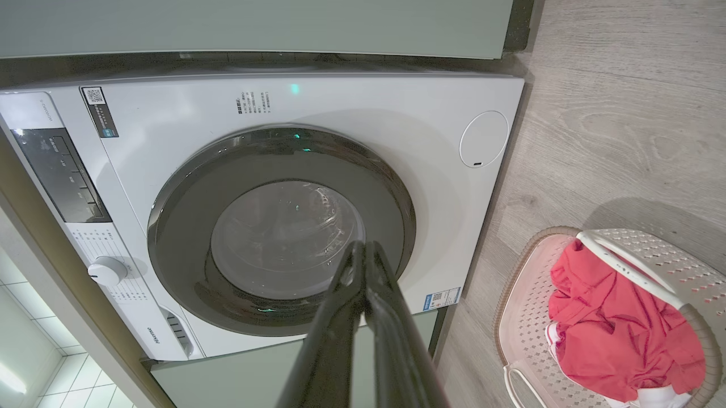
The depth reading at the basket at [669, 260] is 27.9 cm.
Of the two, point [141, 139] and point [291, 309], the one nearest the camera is point [141, 139].
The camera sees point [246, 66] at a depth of 44.0 cm.
